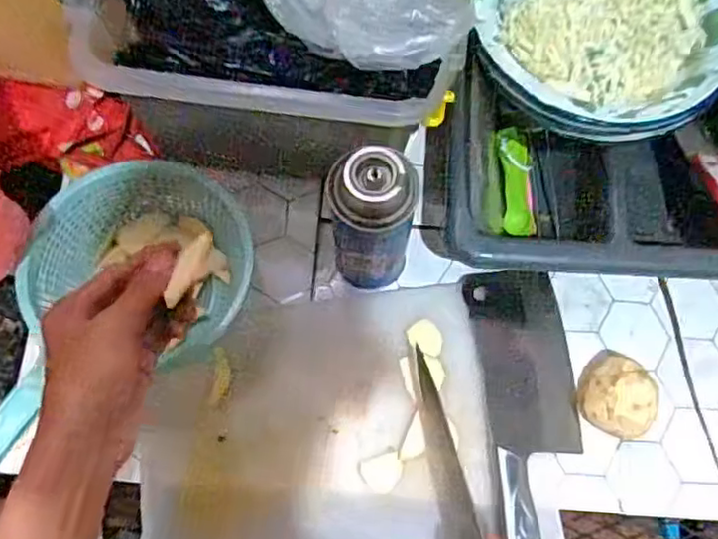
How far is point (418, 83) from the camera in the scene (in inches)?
16.99

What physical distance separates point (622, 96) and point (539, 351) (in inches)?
8.99

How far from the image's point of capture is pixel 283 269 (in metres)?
0.598

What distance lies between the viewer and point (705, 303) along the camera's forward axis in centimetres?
58.3

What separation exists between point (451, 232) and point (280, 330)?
0.185m

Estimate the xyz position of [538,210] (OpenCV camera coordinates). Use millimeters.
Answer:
(168, -56, 595)

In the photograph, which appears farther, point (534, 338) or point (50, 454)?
point (534, 338)

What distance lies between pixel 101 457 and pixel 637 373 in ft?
1.372

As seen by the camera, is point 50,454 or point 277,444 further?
point 277,444

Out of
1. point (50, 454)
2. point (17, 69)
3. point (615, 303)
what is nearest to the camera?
point (50, 454)

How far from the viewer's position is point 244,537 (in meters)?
0.538

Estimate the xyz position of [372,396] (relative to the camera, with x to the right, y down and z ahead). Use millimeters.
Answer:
(12, 113, 559)

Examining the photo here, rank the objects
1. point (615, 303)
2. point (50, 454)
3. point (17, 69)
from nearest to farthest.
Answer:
point (50, 454)
point (17, 69)
point (615, 303)

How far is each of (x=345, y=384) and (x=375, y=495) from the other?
0.097m

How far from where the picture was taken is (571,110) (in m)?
0.467

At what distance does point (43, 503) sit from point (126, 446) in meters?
0.053

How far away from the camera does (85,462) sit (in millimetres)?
326

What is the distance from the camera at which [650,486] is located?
21.31 inches

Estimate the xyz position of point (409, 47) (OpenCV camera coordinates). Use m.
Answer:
(0.032, -0.143, 0.407)

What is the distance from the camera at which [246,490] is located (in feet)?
1.795

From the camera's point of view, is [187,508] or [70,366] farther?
[187,508]

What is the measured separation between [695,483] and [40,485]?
0.510m

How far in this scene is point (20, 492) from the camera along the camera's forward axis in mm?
307
